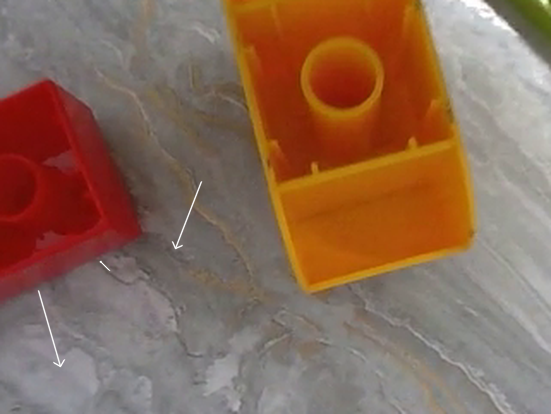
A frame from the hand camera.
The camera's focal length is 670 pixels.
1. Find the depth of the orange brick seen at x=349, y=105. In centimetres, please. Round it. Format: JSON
{"estimate_cm": 11}
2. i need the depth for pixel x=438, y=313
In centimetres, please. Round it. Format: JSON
{"estimate_cm": 14}
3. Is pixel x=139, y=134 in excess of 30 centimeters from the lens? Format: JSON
{"estimate": false}
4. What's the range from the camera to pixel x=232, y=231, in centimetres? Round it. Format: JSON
{"estimate_cm": 15}
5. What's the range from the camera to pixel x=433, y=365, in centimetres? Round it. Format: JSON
{"estimate_cm": 14}
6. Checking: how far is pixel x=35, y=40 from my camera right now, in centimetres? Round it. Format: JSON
{"estimate_cm": 16}
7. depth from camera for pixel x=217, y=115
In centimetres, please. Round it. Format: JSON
{"estimate_cm": 15}
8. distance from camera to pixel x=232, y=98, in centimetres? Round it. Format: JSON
{"estimate_cm": 15}
